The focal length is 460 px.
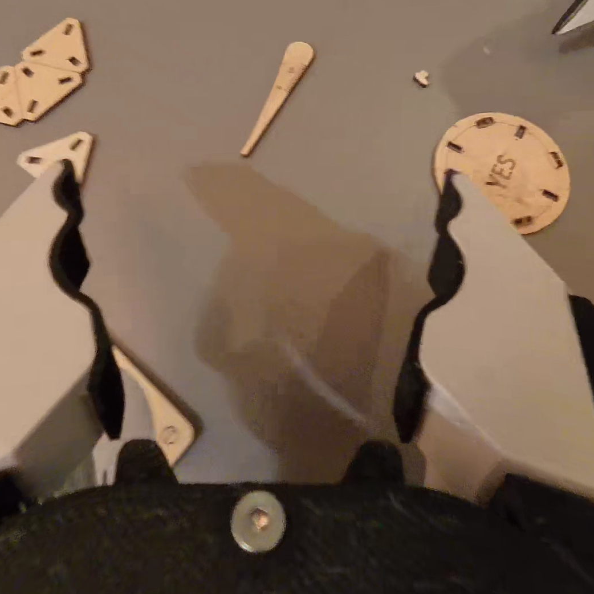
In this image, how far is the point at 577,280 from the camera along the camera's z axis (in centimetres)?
18.3

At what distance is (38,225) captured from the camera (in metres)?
0.097

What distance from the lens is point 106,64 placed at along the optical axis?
0.181 metres

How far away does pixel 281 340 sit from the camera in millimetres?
173

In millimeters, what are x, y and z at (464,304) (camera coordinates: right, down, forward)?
(30, 0, 87)

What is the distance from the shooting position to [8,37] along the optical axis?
0.588 feet

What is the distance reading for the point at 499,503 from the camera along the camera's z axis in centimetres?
6.9

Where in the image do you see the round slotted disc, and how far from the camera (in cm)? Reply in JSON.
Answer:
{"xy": [504, 174], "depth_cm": 18.4}

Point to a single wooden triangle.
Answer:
(60, 156)

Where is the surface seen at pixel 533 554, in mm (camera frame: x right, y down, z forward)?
(24, 25, 56)

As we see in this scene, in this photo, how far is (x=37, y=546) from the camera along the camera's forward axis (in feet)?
0.172

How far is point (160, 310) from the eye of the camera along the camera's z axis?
17.0 cm

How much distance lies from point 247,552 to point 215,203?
14.2 centimetres
